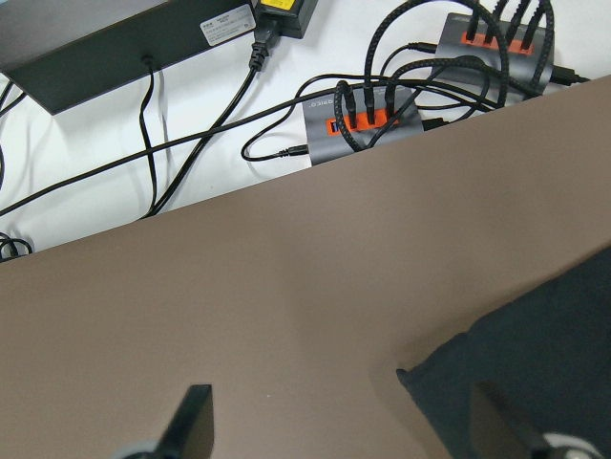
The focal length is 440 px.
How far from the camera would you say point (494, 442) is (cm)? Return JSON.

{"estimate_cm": 12.3}

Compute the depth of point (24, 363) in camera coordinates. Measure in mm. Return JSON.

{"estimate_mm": 295}

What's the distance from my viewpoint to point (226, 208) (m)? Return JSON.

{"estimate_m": 0.310}

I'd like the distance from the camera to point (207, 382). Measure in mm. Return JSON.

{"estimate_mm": 274}

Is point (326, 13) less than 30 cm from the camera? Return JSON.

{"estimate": false}

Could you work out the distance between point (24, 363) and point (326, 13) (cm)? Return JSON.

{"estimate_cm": 39.3}

